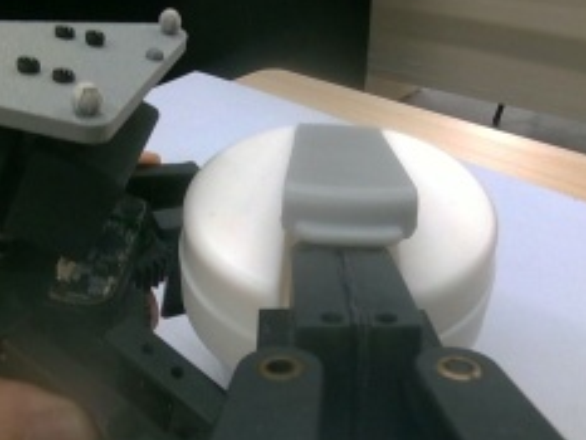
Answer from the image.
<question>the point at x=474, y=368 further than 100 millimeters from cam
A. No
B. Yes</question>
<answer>A.</answer>
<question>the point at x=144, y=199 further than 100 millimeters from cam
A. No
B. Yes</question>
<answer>B.</answer>
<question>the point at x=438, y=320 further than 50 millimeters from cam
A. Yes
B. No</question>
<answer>A.</answer>
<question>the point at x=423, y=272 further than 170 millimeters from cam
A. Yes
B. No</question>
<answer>B.</answer>
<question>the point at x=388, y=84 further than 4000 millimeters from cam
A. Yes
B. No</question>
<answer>B.</answer>
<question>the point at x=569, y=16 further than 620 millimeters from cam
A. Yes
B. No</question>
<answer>A.</answer>
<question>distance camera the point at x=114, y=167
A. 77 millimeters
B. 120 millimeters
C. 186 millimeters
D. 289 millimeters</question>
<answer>B.</answer>
